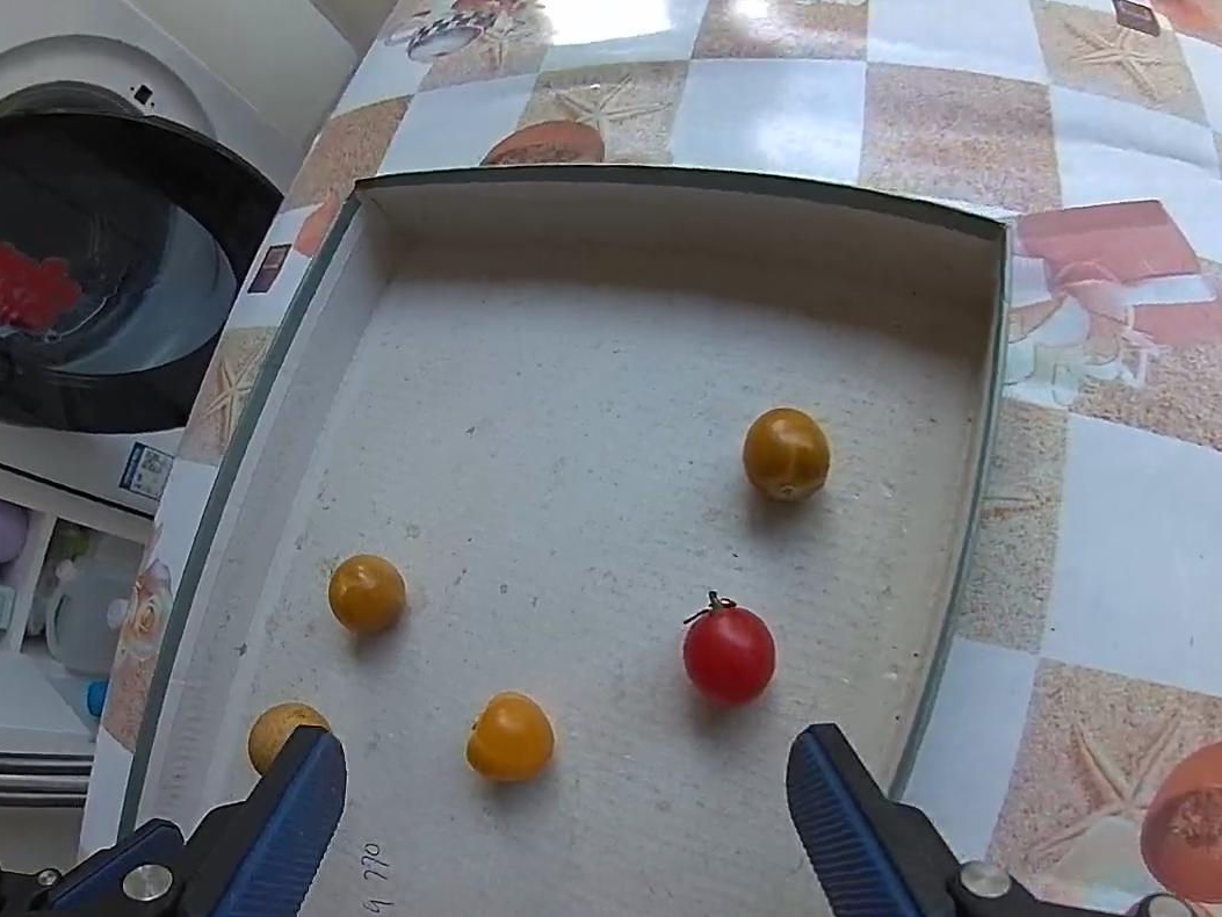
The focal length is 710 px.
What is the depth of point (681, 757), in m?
0.168
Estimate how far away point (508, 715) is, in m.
0.169
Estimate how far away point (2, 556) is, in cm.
74.7
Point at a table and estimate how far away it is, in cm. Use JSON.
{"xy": [1163, 572], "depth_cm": 13.0}
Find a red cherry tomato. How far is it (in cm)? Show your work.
Pixel: (728, 654)
Edges: (685, 621), (767, 685)
Span in the image = √((767 − 685)² + (685 − 621)²) = 104 px
Physical span ≈ 2.4 cm
Depth = focal length × physical span ÷ span in the image = 710 × 2.4 ÷ 104 = 16.4 cm
